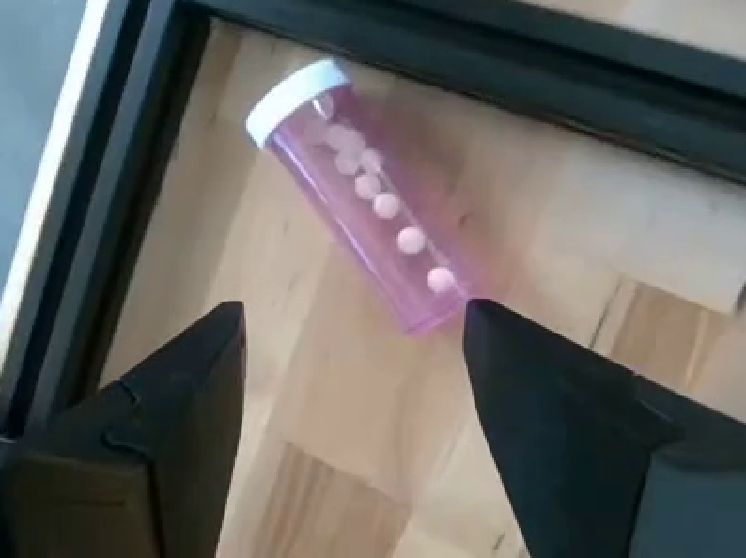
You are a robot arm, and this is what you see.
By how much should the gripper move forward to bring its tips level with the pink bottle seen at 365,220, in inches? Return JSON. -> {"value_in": 1.7}
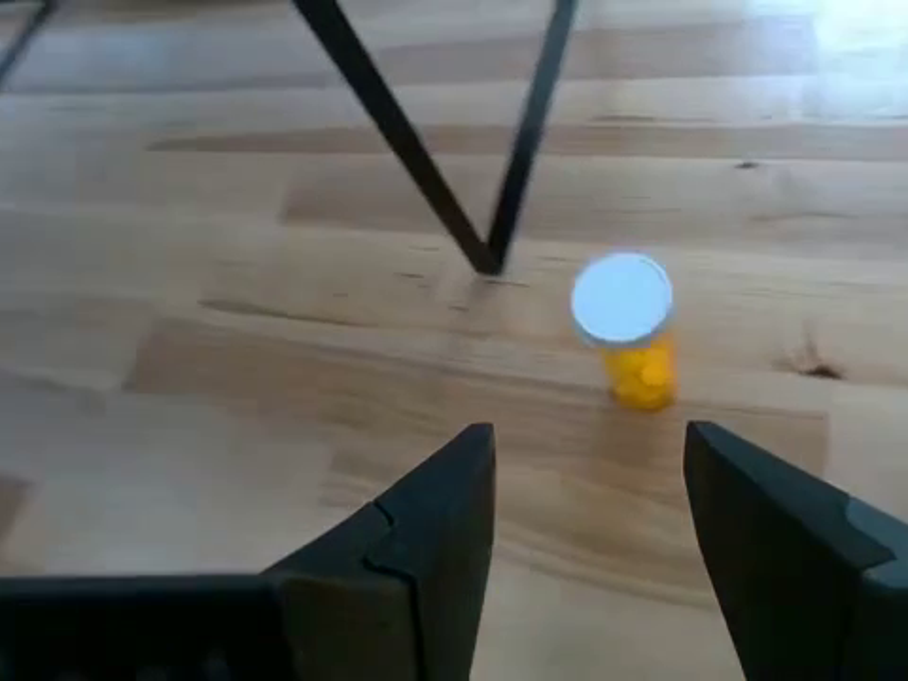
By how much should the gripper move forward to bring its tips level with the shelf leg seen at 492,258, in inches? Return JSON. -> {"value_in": 5.5}
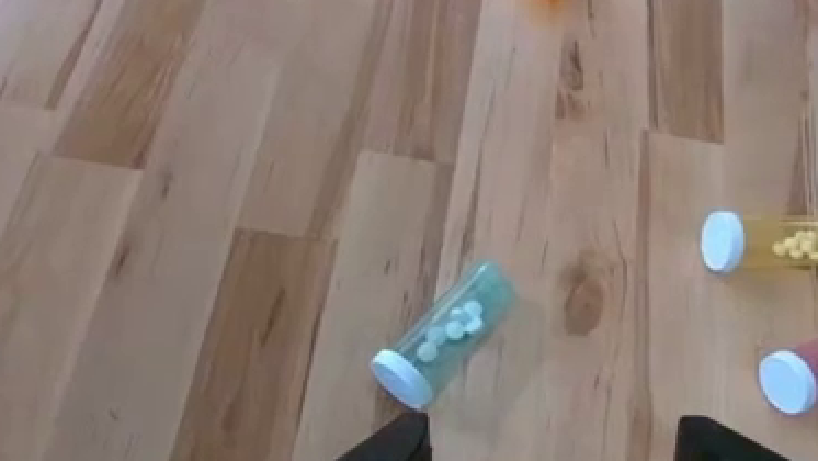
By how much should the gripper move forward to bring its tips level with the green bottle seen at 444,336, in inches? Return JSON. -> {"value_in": 6.6}
